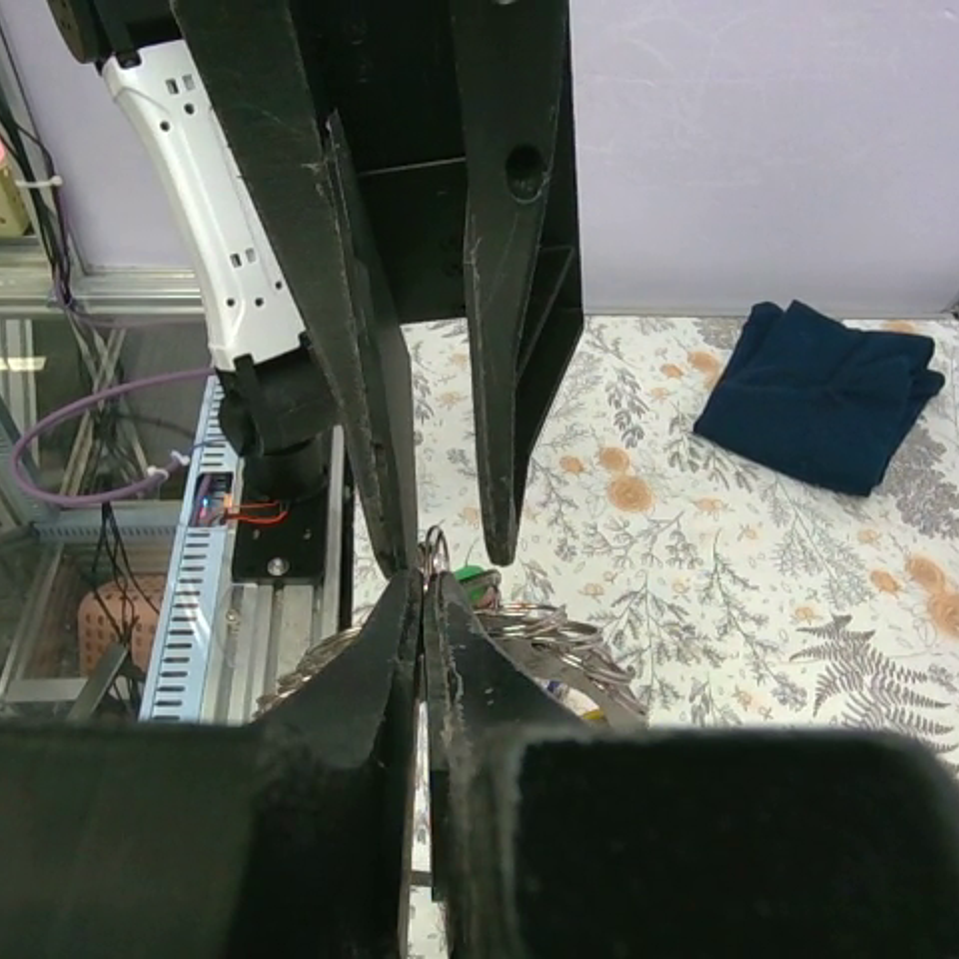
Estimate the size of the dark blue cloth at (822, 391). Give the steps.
True size ~ 17.0 cm
Opposite edges: (734, 352), (908, 429)
Size in the image = sqrt((908 - 734)**2 + (429 - 352)**2) = 190 px
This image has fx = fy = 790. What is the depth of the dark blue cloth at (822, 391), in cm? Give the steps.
Distance from the camera = focal length * true size / size in the image = 790 * 17.0 / 190 = 70.7 cm
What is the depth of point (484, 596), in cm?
16.6
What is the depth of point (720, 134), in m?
0.755
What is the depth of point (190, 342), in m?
0.789
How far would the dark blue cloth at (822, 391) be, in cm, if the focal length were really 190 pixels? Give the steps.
Distance from the camera = focal length * true size / size in the image = 190 * 17.0 / 190 = 17.0 cm
